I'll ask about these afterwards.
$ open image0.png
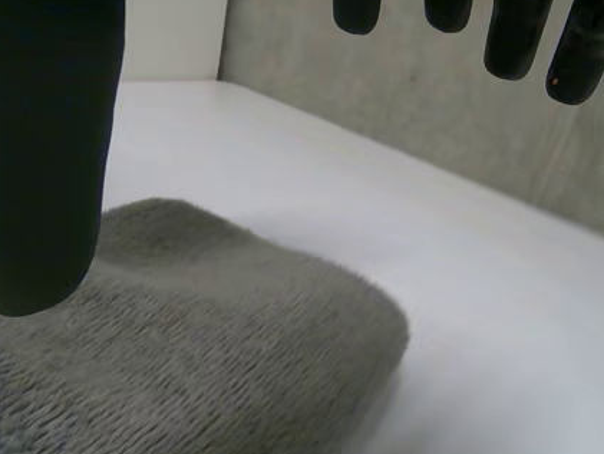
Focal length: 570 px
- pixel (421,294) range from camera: 42 cm
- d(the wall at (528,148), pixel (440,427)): 48 cm
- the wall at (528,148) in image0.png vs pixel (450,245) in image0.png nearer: Pixel (450,245) in image0.png
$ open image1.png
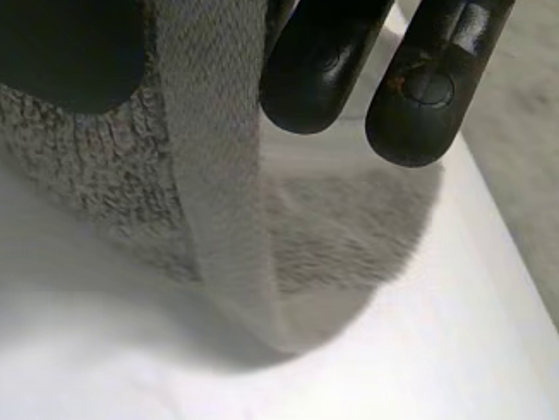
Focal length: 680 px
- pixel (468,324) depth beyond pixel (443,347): 5 cm
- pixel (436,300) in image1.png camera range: 38 cm
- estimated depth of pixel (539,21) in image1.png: 64 cm
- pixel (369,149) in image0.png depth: 77 cm
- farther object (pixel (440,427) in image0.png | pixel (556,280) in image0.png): Pixel (556,280) in image0.png
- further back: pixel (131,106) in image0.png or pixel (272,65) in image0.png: Pixel (272,65) in image0.png
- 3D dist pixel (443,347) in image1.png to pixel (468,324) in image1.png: 6 cm
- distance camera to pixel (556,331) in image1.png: 65 cm
